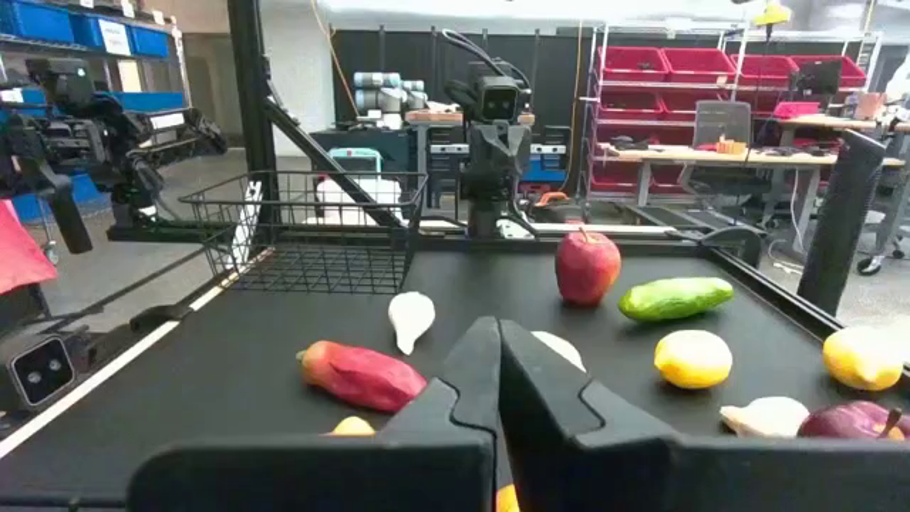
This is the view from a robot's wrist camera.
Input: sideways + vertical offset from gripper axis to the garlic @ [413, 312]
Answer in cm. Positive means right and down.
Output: -5.8, 16.5
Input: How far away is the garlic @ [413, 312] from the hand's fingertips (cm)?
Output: 37.8
